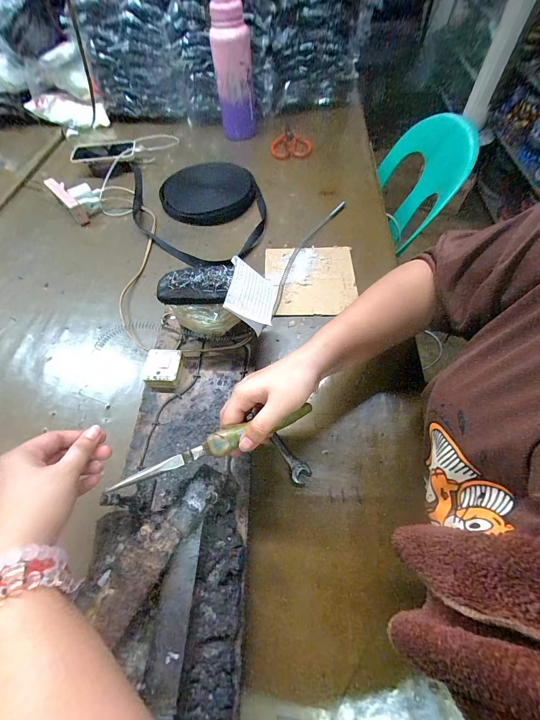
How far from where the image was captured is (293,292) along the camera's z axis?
485mm

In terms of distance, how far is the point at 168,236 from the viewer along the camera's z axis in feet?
1.844

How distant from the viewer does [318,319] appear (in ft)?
1.501

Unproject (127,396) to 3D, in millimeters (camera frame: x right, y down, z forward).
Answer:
(-204, 51, 400)

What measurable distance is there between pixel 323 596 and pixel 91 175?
0.900m

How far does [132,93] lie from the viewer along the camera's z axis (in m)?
0.696

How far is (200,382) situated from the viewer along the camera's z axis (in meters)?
0.377

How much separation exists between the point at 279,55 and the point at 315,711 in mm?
1138

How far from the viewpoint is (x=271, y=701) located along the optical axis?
0.818 ft

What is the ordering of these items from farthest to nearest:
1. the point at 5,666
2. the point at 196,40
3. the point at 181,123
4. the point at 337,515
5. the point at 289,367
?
the point at 181,123
the point at 196,40
the point at 337,515
the point at 289,367
the point at 5,666

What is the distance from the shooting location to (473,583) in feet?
0.559

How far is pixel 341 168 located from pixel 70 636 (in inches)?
45.37

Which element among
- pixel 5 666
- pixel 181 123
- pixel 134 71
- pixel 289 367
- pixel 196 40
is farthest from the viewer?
pixel 181 123

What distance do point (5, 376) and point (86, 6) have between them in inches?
28.28

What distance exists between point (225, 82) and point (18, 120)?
0.592 metres

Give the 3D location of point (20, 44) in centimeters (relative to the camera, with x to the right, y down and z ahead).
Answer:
(-55.1, -69.5, 61.7)

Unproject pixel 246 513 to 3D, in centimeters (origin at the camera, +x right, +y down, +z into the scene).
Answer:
(-2.5, 16.5, 30.0)

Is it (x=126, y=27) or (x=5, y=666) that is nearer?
(x=5, y=666)

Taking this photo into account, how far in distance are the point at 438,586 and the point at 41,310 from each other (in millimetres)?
625

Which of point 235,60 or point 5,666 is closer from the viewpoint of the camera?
point 5,666

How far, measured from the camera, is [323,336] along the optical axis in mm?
288

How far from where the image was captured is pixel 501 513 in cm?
20.1

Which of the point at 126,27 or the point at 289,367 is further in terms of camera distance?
the point at 126,27
